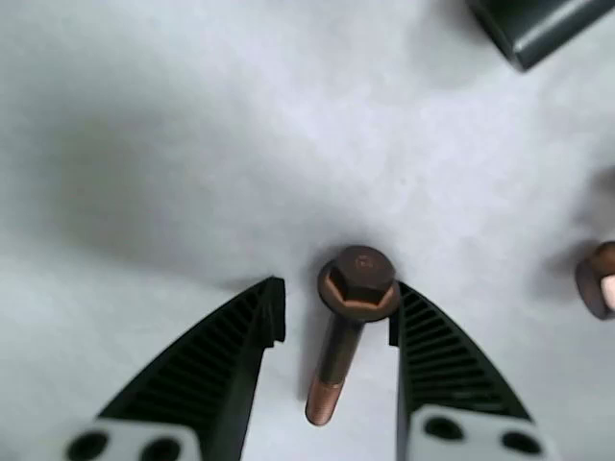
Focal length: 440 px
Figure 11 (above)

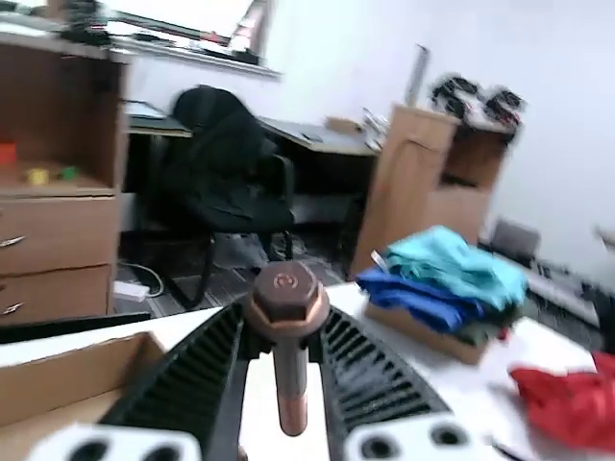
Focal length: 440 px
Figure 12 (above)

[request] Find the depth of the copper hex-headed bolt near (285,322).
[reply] About 11.2 cm
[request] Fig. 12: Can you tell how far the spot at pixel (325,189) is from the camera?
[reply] About 212.9 cm
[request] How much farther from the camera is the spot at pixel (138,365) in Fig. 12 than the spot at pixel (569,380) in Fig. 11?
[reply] 18.6 cm
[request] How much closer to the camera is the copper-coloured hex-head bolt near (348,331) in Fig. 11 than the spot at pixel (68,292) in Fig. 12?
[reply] 90.2 cm
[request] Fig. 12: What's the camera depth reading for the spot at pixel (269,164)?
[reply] About 168.0 cm
